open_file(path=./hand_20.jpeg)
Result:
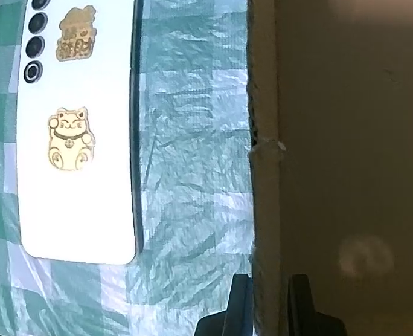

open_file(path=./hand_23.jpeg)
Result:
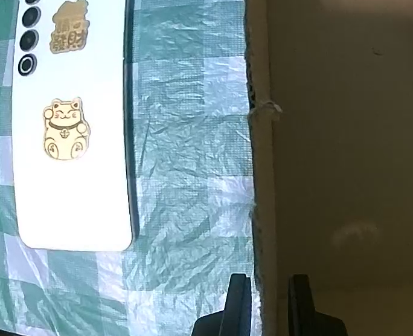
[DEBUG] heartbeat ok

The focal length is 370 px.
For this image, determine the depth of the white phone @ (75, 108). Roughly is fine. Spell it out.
nineteen centimetres
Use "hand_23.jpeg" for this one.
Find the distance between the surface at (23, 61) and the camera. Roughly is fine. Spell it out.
nineteen centimetres
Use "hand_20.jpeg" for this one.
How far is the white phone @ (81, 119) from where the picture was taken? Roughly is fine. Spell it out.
nineteen centimetres
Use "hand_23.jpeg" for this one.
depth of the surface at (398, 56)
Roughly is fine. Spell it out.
sixteen centimetres
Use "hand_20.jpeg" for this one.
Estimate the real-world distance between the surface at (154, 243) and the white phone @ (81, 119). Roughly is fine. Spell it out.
seven centimetres
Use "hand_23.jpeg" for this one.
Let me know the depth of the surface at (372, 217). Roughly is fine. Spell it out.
seventeen centimetres
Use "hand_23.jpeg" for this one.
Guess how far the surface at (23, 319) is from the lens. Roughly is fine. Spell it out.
twenty-one centimetres
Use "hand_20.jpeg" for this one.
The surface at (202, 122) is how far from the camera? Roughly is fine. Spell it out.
eighteen centimetres
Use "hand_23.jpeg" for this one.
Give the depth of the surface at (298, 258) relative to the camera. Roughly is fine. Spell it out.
seventeen centimetres
